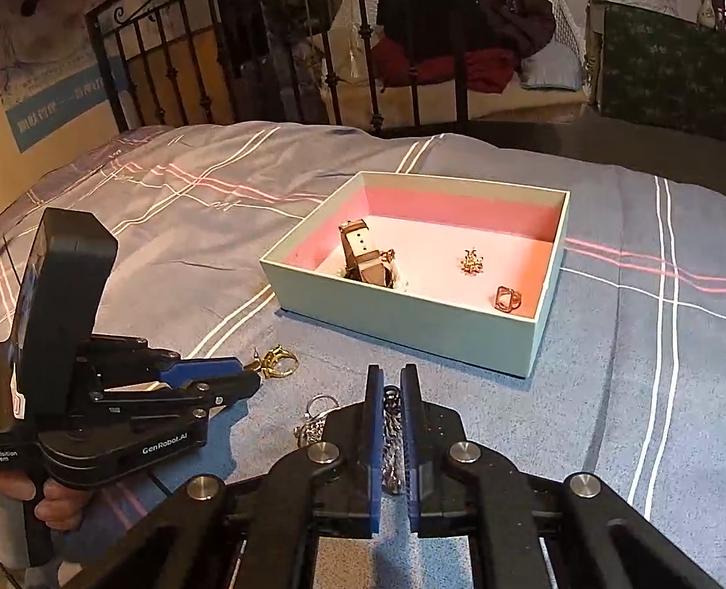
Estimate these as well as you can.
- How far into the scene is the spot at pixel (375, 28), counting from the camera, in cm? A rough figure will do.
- roughly 142 centimetres
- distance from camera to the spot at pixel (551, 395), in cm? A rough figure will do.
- roughly 21 centimetres
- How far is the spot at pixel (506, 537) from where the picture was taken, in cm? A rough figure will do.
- roughly 5 centimetres
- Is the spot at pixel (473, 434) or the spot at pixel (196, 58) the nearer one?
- the spot at pixel (473, 434)
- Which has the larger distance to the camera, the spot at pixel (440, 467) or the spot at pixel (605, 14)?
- the spot at pixel (605, 14)
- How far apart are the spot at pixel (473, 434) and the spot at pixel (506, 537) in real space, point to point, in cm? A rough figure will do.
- roughly 15 centimetres
